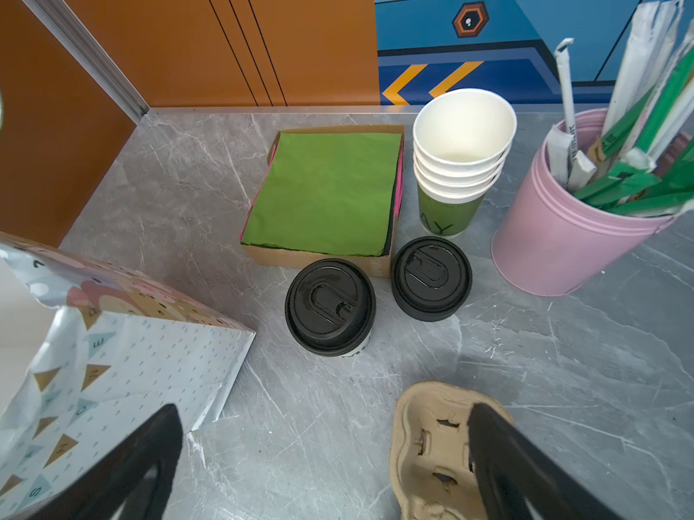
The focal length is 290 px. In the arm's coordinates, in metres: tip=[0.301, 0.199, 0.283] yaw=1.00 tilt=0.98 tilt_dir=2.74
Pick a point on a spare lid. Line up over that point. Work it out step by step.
Spare lid: pixel (431, 280)
Where the gripper would land: (383, 423)
Offset right in the image ~ 0.068 m
Offset up in the image ~ 0.134 m
Image right, in the arm's axes = (cos(yaw), sin(yaw)) = (cos(1.00), sin(1.00)) = (0.540, 0.841)
Image up, in the arm's axes = (-sin(yaw), cos(yaw)) = (-0.841, 0.540)
Move = offset right * image right + offset up * image up = 0.068 * (0.540, 0.841) + 0.134 * (-0.841, 0.540) = (-0.076, 0.130) m
New position = tip + move = (0.301, 0.199) + (-0.076, 0.130) = (0.225, 0.329) m
Distance to move = sqrt((-0.076)**2 + 0.130**2) = 0.151 m
Lined up before moving (within 0.02 m)? 0.151 >= 0.02, so no
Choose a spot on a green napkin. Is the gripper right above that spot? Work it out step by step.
Green napkin: pixel (322, 193)
Where the gripper would land: (383, 423)
Offset right in the image ~ -0.063 m
Offset up in the image ~ 0.276 m
Image right, in the arm's axes = (cos(yaw), sin(yaw)) = (cos(1.00), sin(1.00)) = (0.540, 0.841)
Image up, in the arm's axes = (-sin(yaw), cos(yaw)) = (-0.841, 0.540)
Move = offset right * image right + offset up * image up = -0.063 * (0.540, 0.841) + 0.276 * (-0.841, 0.540) = (-0.266, 0.096) m
New position = tip + move = (0.301, 0.199) + (-0.266, 0.096) = (0.035, 0.295) m
Distance to move = sqrt((-0.266)**2 + 0.096**2) = 0.283 m
Lined up (within 0.02 m)? 0.283 >= 0.02, so no
